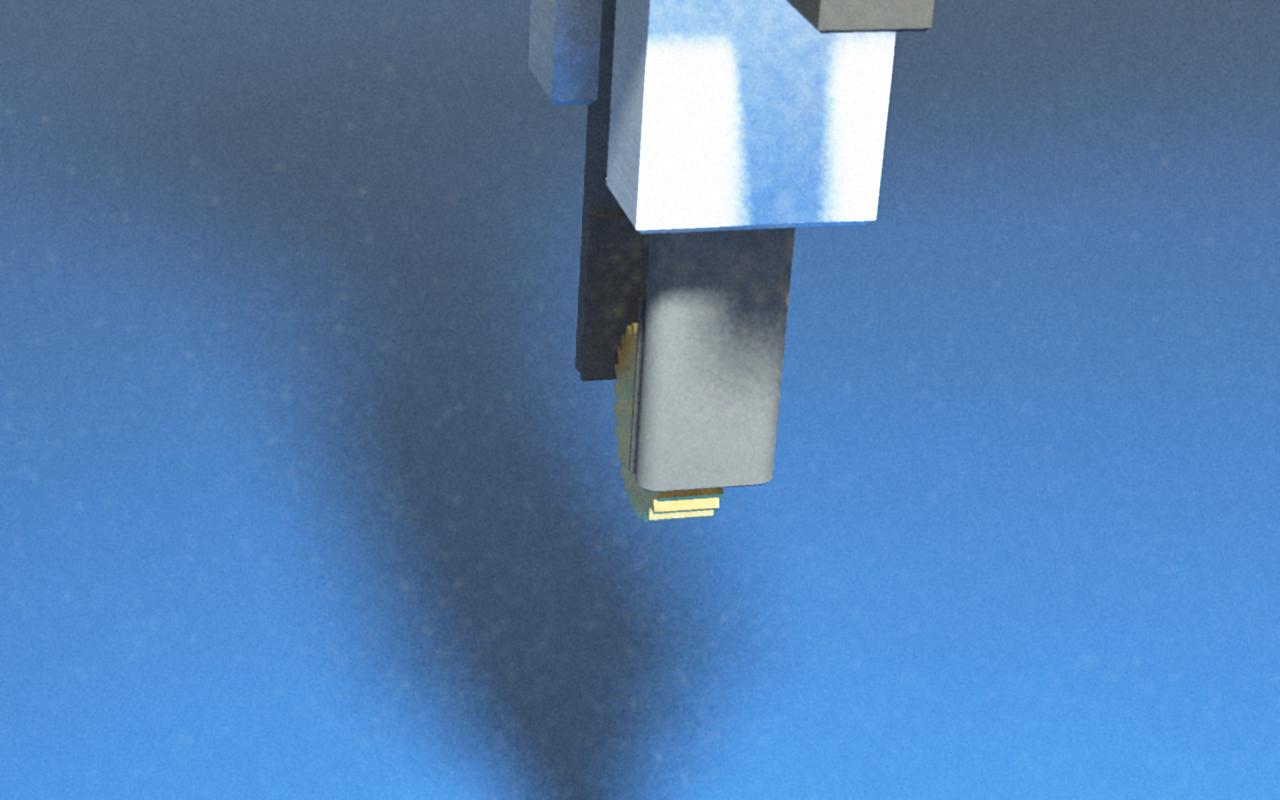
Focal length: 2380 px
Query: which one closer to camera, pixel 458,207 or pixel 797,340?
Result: Pretty sure it's pixel 797,340.
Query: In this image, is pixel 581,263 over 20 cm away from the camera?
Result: Yep.
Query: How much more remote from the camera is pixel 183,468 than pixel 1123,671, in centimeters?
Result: Looks like 14.8 cm.
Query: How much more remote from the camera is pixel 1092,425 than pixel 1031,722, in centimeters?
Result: Pixel 1092,425 is farther by 18.9 cm.
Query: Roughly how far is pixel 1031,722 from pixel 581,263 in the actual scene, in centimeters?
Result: The distance is about 20.2 cm.
